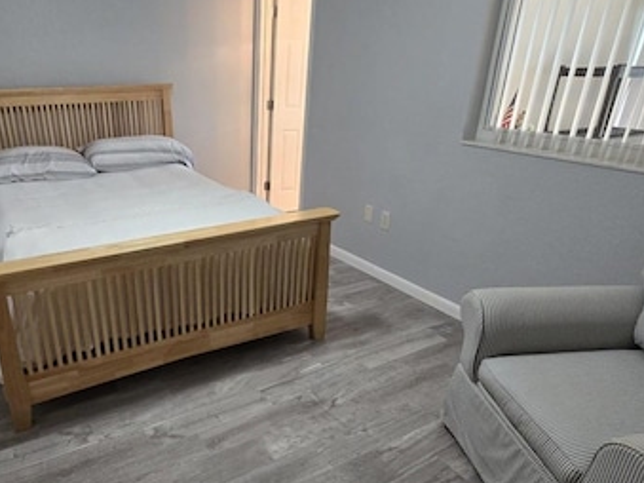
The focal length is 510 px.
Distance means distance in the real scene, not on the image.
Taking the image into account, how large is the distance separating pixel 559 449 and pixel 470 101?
76.5 inches

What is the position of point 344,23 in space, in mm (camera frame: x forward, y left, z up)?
(3549, -98, 1382)

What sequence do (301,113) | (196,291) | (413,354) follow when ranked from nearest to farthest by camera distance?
(196,291) < (413,354) < (301,113)

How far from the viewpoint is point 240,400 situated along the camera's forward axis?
2143mm

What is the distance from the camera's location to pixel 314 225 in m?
2.46

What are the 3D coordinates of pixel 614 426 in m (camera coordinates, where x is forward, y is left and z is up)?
(1.49, -0.78, -0.52)

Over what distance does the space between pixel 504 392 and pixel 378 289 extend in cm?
174

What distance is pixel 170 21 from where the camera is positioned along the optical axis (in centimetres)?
389

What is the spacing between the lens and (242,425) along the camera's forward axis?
1993 mm

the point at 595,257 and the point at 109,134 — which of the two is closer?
the point at 595,257

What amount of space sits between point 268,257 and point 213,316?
15.1 inches

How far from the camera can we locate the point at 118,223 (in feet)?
7.54

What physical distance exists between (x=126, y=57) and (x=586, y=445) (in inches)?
145

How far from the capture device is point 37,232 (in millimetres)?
2140

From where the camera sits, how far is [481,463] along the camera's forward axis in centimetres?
182

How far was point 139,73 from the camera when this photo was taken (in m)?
3.83

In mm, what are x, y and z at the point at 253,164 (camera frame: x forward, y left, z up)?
(4725, 673, 680)

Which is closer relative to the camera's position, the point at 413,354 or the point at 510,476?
the point at 510,476

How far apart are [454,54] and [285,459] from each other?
2247 millimetres

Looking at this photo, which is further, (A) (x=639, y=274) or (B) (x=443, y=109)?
(B) (x=443, y=109)

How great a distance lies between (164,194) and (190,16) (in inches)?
73.3

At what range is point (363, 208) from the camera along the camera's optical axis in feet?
11.9

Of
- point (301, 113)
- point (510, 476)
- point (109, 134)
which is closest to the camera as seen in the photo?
point (510, 476)
